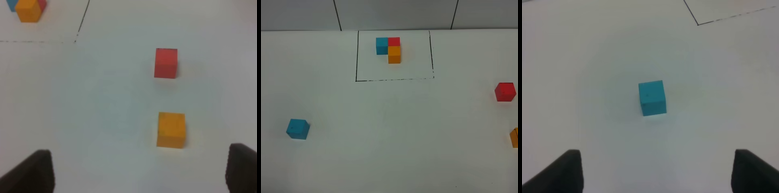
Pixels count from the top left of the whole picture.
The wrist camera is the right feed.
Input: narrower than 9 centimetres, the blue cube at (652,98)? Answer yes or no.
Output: yes
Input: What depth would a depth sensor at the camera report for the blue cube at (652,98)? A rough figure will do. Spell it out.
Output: thirty-seven centimetres
